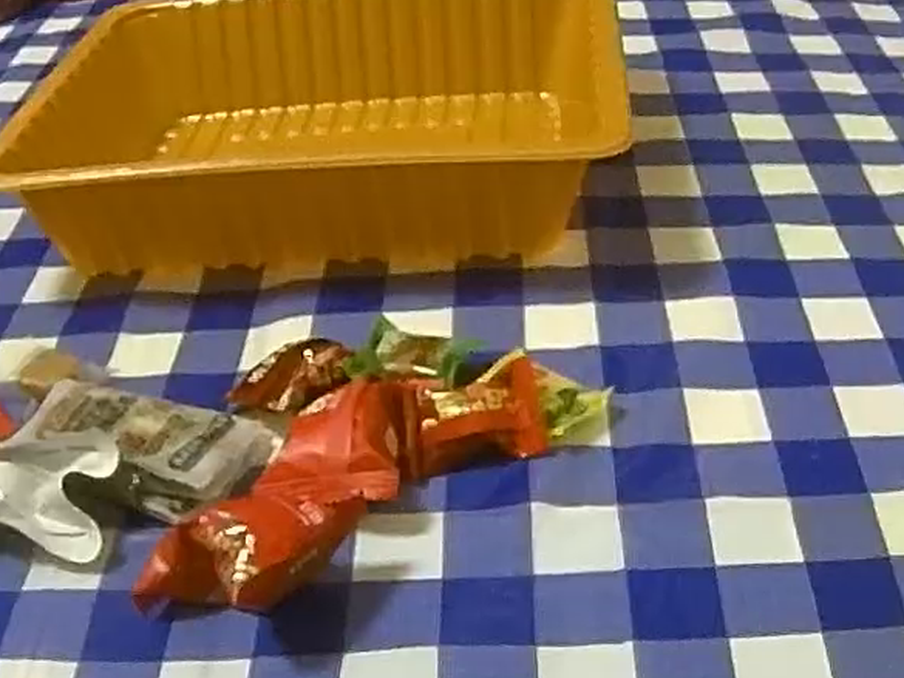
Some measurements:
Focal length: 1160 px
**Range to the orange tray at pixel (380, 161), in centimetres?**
about 41.6 centimetres

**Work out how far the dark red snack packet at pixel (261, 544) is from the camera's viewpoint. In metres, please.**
about 0.317 metres

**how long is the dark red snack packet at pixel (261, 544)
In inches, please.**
about 3.0 inches

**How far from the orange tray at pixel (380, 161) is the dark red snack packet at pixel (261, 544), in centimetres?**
about 17.1 centimetres

